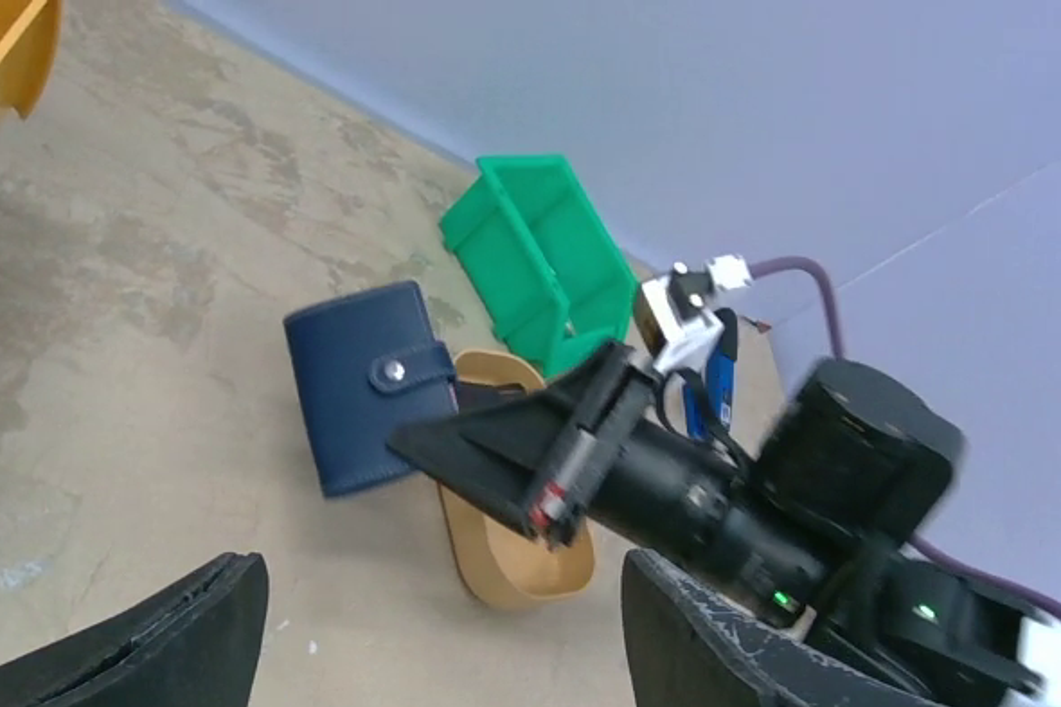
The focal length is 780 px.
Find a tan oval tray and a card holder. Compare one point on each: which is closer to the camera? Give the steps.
Tan oval tray: at (495, 567), depth ≈ 50.1 cm
Card holder: at (373, 367), depth ≈ 39.3 cm
Compare the depths: 39.3 < 50.1
Answer: card holder
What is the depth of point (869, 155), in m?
0.80
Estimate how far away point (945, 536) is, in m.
0.80
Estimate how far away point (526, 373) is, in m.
0.60
